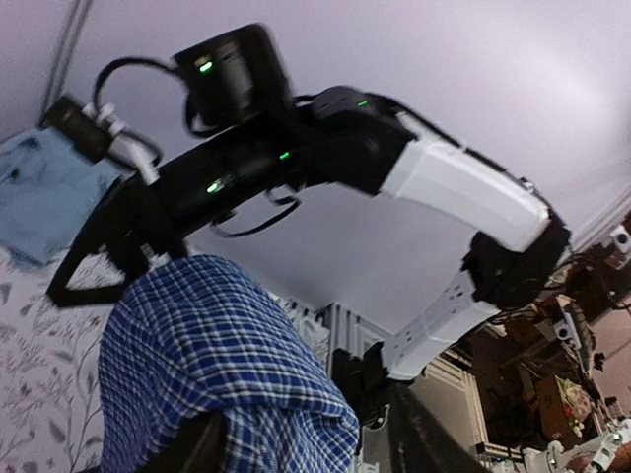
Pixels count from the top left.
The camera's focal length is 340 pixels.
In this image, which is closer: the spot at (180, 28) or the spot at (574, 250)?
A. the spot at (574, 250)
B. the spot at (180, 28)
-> B
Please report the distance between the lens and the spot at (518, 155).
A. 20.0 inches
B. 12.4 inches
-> A
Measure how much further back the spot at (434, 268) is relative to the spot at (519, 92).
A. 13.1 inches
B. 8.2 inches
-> B
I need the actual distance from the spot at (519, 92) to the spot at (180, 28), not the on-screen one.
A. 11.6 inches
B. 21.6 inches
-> B
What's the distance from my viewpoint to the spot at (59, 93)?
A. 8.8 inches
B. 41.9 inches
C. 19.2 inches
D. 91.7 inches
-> C
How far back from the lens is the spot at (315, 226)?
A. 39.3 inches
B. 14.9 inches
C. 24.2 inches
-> C
